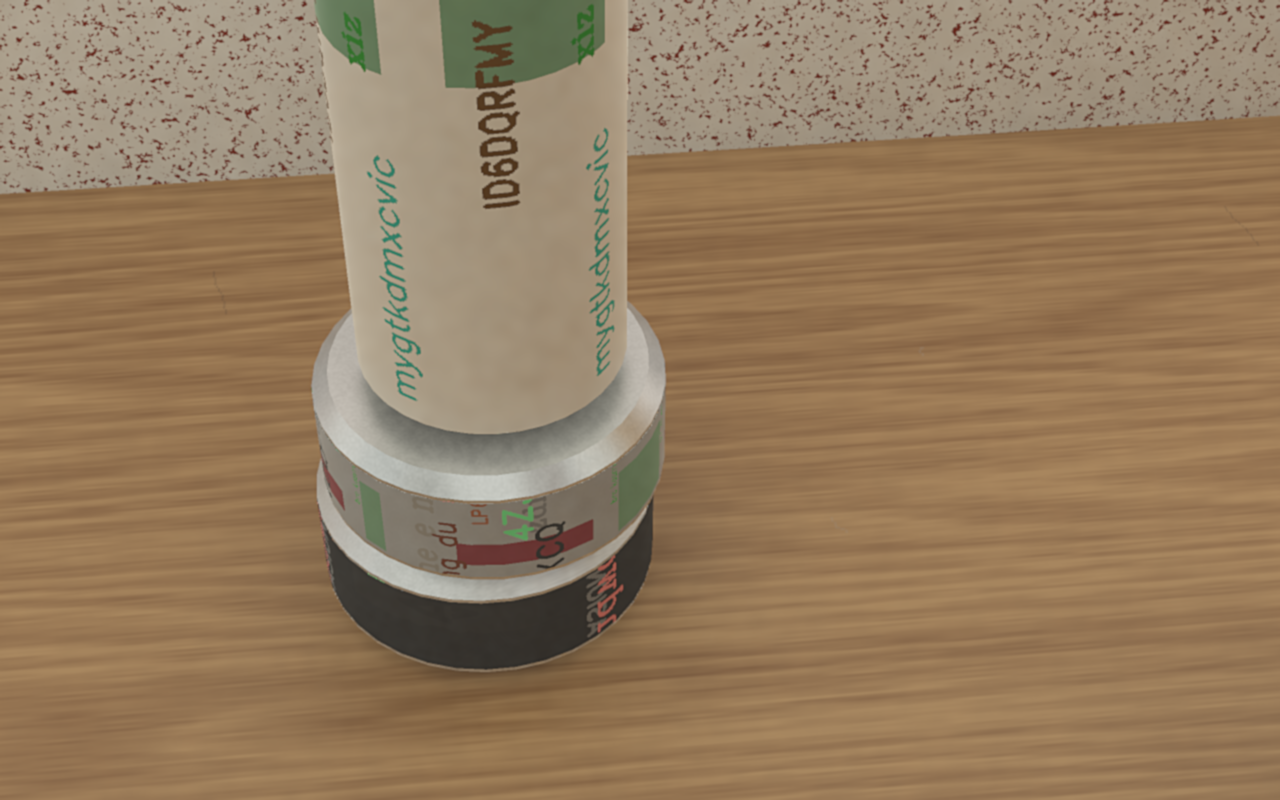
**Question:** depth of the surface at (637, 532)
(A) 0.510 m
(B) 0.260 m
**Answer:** A

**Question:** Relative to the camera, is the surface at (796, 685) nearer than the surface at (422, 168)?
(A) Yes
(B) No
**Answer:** B

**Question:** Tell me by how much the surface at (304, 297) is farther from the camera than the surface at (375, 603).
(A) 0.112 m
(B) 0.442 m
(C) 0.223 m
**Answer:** A

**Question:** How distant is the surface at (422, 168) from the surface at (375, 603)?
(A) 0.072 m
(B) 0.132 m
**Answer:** B

